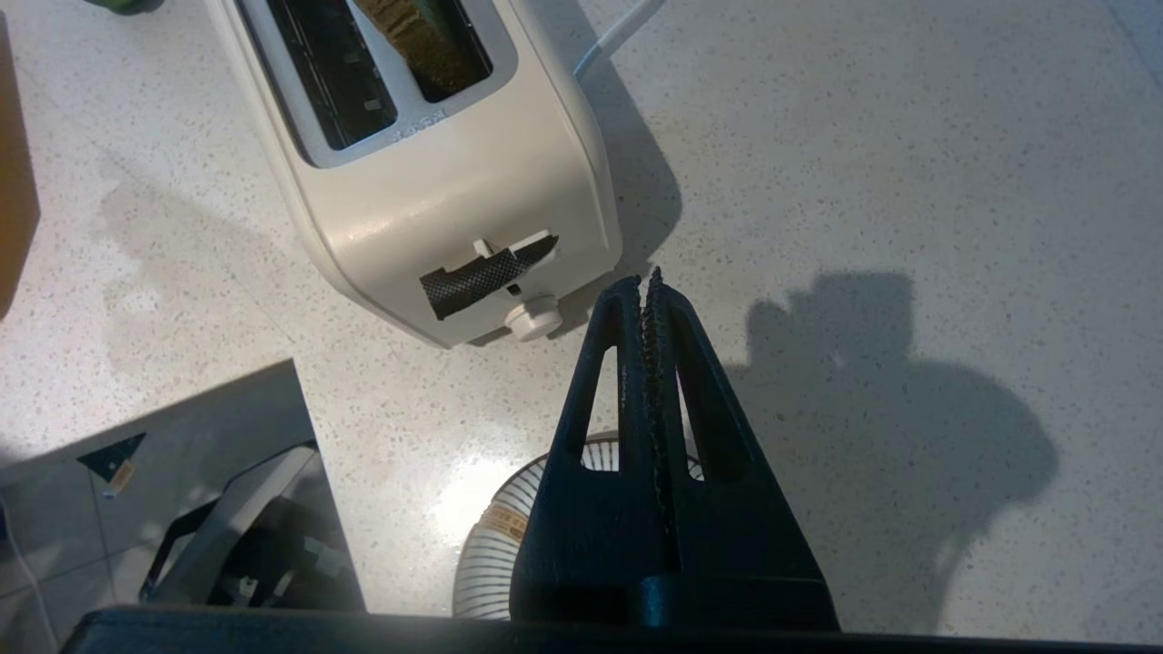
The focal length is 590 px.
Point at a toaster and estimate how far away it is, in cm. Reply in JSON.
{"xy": [446, 187], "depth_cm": 22.4}
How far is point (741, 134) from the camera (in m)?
0.398
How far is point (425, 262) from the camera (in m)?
0.233
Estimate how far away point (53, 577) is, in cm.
126.6
